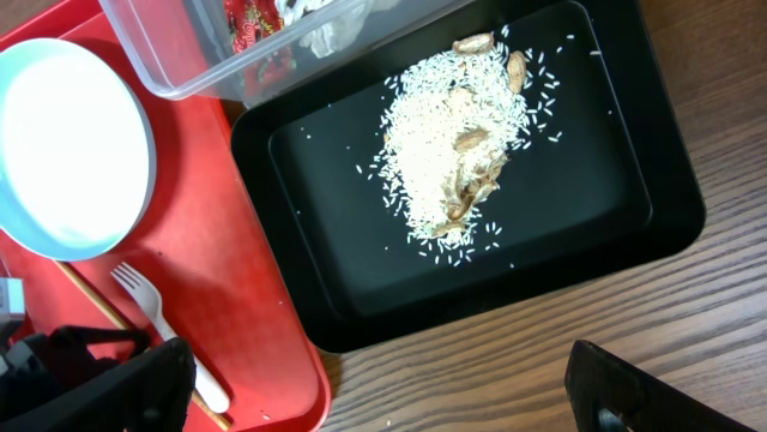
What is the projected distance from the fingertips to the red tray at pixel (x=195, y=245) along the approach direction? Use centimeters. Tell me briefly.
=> That'd be 22.0 centimetres.
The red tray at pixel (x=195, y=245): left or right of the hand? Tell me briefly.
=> For the red tray at pixel (x=195, y=245), it's left.
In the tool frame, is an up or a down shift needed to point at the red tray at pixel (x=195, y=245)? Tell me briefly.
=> The gripper should go down.
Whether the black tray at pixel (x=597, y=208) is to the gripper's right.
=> yep
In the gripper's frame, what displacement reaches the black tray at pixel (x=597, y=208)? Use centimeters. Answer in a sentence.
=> The gripper should go 15.2 centimetres right, 3.7 centimetres down and 17.9 centimetres forward.
